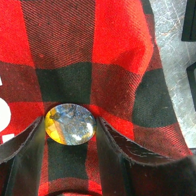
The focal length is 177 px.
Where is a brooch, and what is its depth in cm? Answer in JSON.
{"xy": [70, 123], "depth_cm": 13.6}
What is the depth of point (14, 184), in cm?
6.5
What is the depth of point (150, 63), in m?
0.113
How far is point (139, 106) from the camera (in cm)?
11.7
